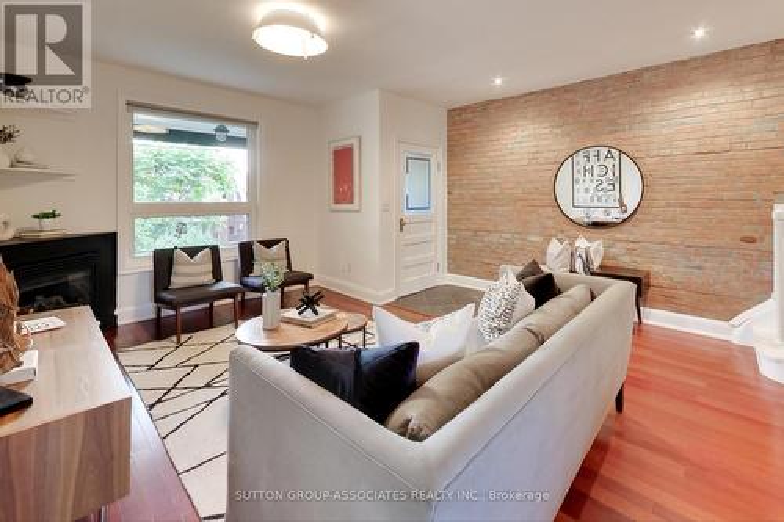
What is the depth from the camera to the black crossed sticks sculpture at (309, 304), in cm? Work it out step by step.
Opposite edges: (321, 290), (298, 314)
Actual span parallel to the image plane ≈ 24.4 cm
Span in the image = √((321 − 298)² + (314 − 290)²) = 33 px
Focal length ≈ 390 px
Distance = focal length × actual span / span in the image = 390 × 24.4 / 33 = 288.4 cm
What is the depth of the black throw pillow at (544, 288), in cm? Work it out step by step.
Opposite edges: (532, 276), (545, 303)
Actual span parallel to the image plane ≈ 18.0 cm
Span in the image = √((545 − 532)² + (303 − 276)²) = 30 px
Distance = focal length × actual span / span in the image = 390 × 18.0 / 30 = 234.0 cm
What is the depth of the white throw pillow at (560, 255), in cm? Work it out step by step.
Opposite edges: (557, 237), (557, 272)
Actual span parallel to the image plane ≈ 38.7 cm
Span in the image = 272 − 237 = 35 px
Distance = focal length × actual span / span in the image = 390 × 38.7 / 35 = 431.2 cm
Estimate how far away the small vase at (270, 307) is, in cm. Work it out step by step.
Opposite edges: (271, 290), (271, 330)
Actual span parallel to the image plane ≈ 26.7 cm
Span in the image = 330 − 290 = 40 px
Distance = focal length × actual span / span in the image = 390 × 26.7 / 40 = 260.3 cm
